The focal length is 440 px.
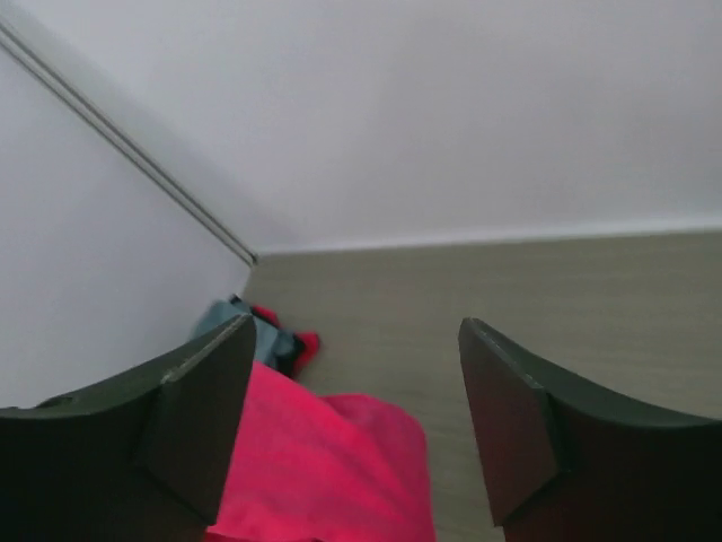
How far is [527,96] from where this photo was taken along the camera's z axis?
50.4 centimetres

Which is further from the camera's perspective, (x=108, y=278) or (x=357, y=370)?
(x=108, y=278)

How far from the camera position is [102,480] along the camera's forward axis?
64 mm

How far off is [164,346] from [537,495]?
0.944m

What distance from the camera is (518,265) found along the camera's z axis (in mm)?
671

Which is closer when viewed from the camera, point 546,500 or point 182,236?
point 546,500

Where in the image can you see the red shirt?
[328,475]

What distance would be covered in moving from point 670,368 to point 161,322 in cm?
86.4

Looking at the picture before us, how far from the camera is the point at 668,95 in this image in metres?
0.450

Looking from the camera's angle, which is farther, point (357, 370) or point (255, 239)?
point (255, 239)

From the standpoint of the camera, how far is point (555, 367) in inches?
3.74

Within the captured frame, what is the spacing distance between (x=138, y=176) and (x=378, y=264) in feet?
1.665

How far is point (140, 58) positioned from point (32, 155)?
25.8cm

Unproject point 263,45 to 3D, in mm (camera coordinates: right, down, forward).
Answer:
(-128, -289, 564)

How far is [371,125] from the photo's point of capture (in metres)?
0.618

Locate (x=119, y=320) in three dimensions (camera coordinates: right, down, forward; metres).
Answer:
(-0.464, 0.094, 0.834)

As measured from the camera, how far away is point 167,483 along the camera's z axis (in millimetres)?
82

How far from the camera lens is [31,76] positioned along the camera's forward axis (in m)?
0.725
